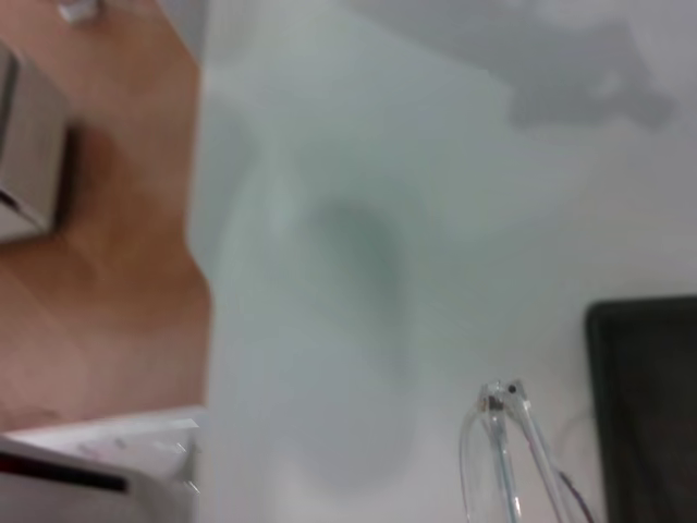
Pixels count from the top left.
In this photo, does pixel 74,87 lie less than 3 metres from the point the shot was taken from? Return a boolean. true
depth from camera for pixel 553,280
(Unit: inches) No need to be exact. ~15 inches
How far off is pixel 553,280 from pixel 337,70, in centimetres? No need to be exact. ~21 centimetres
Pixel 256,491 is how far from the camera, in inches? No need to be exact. ~14 inches
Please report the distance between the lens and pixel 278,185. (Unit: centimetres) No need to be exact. ~43 centimetres
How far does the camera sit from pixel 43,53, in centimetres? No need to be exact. ~133 centimetres
